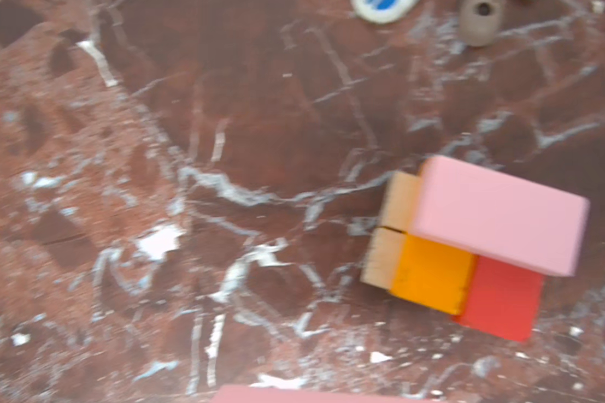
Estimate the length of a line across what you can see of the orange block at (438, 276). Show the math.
True size ≈ 3.0 cm
Endpoints: (399, 264), (467, 285)
Apparent size = sqrt((467 - 399)^2 + (285 - 264)^2) = 71 px
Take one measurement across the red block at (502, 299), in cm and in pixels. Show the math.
True size ≈ 3.0 cm
Endpoints: (468, 289), (537, 310)
Apparent size = sqrt((537 - 468)^2 + (310 - 289)^2) = 72 px
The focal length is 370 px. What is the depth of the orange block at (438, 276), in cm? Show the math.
Distance = focal length * true size / apparent size = 370 * 3.0 / 71 = 15.6 cm
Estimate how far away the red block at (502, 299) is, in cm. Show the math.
Distance = focal length * true size / apparent size = 370 * 3.0 / 72 = 15.4 cm
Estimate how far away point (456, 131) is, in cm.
18.8
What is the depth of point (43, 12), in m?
0.187
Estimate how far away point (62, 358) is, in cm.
17.7
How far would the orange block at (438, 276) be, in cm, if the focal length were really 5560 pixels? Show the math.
Distance = focal length * true size / apparent size = 5560 * 3.0 / 71 = 234.9 cm
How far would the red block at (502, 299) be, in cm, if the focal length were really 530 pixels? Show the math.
Distance = focal length * true size / apparent size = 530 * 3.0 / 72 = 22.1 cm
